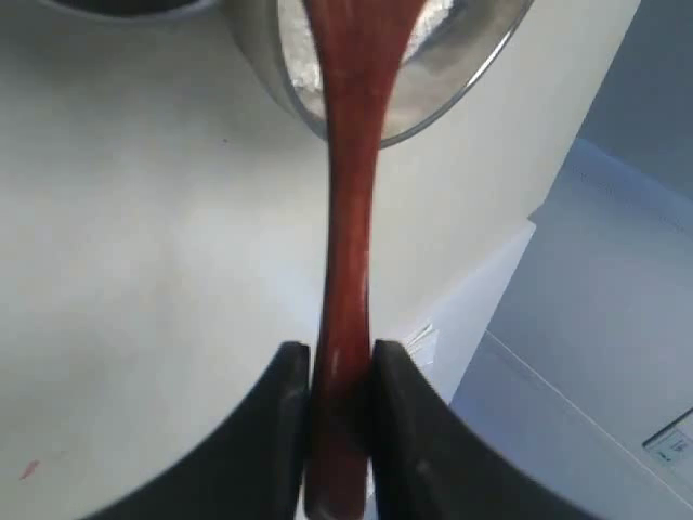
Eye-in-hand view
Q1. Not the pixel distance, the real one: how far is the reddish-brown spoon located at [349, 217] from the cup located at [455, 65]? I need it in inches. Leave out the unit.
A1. 5

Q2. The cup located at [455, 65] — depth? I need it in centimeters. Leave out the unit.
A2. 21

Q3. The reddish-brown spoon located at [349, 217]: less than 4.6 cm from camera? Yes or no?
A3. no

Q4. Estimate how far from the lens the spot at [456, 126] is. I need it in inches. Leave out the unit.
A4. 15

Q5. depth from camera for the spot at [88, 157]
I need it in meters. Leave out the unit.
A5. 0.19

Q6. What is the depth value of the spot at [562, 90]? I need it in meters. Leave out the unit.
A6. 0.50

